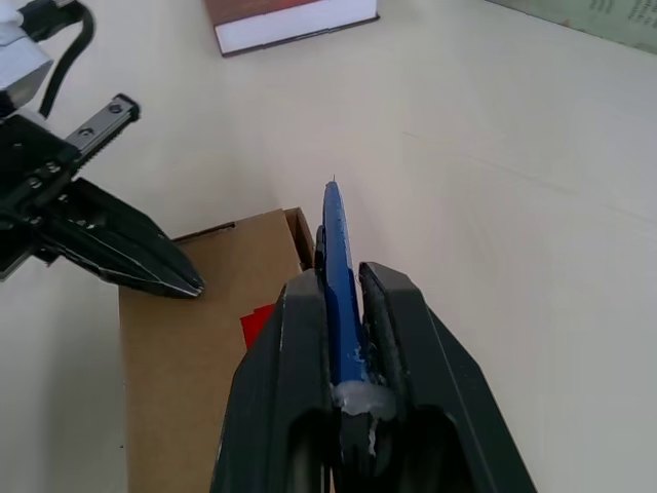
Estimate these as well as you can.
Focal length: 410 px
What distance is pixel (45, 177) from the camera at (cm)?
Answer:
~16.2 cm
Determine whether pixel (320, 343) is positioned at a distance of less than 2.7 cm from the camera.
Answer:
No
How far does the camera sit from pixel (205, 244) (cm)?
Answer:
~20.9 cm
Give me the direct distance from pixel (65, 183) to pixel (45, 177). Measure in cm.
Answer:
~0.8 cm
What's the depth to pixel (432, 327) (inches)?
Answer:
~2.7 in
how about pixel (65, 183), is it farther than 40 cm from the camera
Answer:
No
